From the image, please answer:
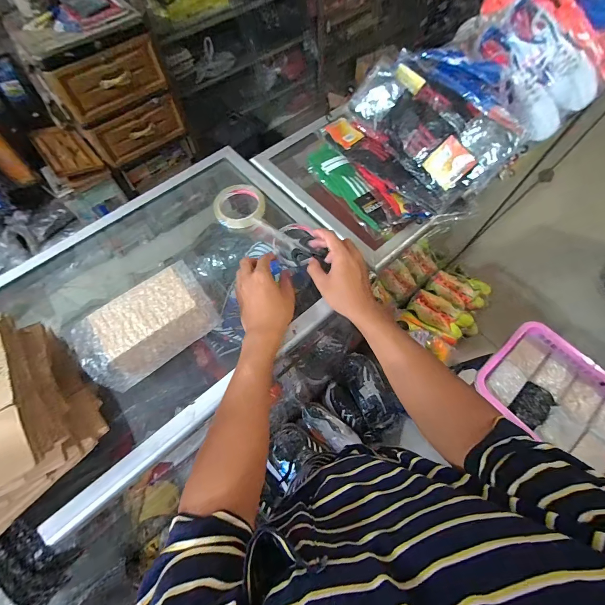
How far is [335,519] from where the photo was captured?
331 millimetres

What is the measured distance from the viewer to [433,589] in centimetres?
21.7

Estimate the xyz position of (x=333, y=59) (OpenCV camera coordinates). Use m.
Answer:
(0.206, -1.596, 2.014)

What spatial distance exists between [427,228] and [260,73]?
179.5cm

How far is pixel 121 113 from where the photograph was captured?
1311mm

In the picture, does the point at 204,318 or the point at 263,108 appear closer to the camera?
the point at 204,318

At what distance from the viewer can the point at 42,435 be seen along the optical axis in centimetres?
34.7

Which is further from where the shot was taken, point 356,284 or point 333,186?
point 333,186

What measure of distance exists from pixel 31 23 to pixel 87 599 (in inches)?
73.95

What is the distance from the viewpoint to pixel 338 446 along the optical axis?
3.601ft

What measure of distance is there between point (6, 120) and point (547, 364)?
7.479 feet

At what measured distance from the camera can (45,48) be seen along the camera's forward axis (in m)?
1.079

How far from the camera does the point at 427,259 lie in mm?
1412

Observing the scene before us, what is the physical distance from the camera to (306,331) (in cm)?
48.7

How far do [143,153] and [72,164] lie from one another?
11.96 inches

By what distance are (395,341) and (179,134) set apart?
1.573 meters

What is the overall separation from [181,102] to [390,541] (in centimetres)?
193.4

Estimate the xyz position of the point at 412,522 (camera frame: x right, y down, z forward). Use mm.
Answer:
(104, 208, 290)

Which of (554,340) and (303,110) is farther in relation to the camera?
(303,110)

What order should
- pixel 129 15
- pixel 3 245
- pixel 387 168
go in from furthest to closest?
pixel 3 245, pixel 129 15, pixel 387 168

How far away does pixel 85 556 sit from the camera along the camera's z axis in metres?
0.816

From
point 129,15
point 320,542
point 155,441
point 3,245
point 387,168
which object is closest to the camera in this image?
point 320,542

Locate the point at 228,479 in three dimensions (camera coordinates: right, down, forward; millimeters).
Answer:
(-84, 200, 347)
